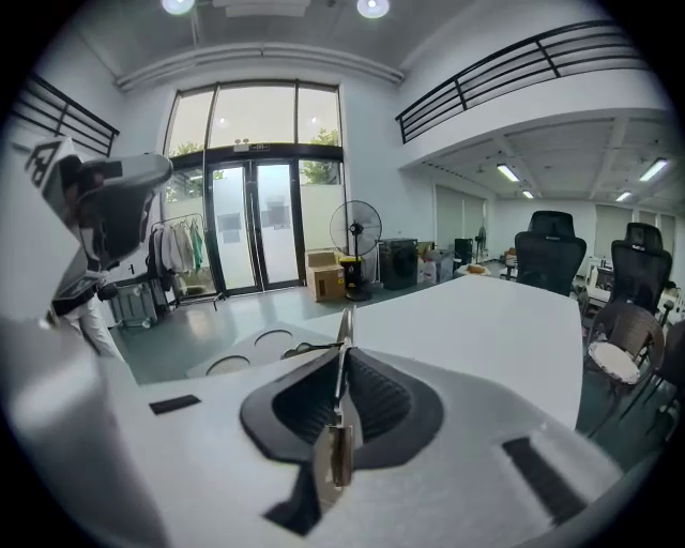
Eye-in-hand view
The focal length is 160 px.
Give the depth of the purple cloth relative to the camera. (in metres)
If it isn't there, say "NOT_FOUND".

NOT_FOUND

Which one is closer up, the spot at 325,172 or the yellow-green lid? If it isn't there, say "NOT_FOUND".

NOT_FOUND

